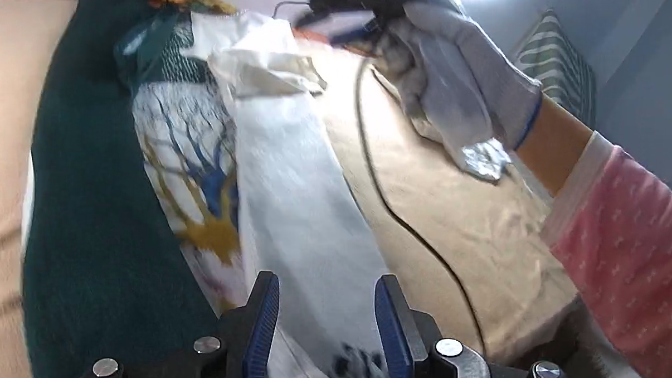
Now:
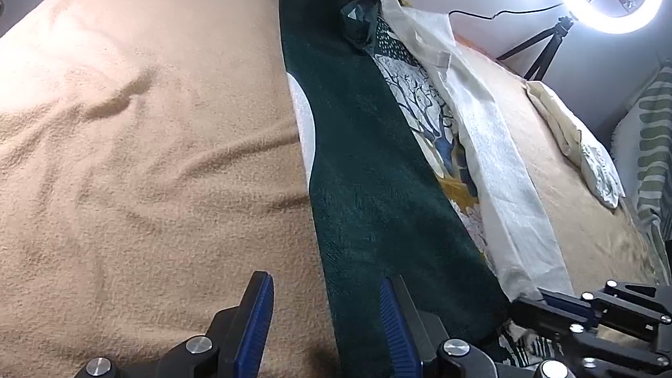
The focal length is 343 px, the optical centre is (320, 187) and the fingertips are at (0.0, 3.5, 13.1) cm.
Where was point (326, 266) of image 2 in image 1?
[39, 365]
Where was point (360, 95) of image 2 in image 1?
[99, 152]
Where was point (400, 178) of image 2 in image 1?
[124, 246]
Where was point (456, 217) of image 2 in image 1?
[188, 279]
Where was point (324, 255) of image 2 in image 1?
[37, 354]
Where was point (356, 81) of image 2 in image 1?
[99, 134]
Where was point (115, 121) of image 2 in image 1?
out of view
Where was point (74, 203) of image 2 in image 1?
out of view
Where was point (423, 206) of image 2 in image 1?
[145, 276]
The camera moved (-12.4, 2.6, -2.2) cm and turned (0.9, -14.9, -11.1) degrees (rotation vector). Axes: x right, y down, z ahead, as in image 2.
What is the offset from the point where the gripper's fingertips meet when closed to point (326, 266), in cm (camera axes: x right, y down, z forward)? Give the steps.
Same point in image 1: (39, 365)
Lens distortion: too large to triangulate
Depth ≈ 16.5 cm
Right of the camera = (x - centre x) × depth / focal length = (326 - 320) × 16.5 / 343 = 0.3 cm
Down from the camera = (y - centre y) × depth / focal length = (266 - 187) × 16.5 / 343 = 3.8 cm
Offset = (right, down, depth) - fingertips = (0.3, 3.8, 16.5) - (0.0, 3.5, 13.1) = (0.3, 0.3, 3.4) cm
Between the fingers? no
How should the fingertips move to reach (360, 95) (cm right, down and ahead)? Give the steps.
Same point in image 1: (99, 152)
Lens distortion: too large to triangulate
Depth ≈ 26.7 cm
Right of the camera ≈ 3.2 cm
Down from the camera ≈ -7.4 cm
Offset = (right, down, depth) - fingertips = (3.2, -7.4, 26.7) - (0.0, 3.5, 13.1) = (3.2, -10.9, 13.6) cm
Between the fingers? no
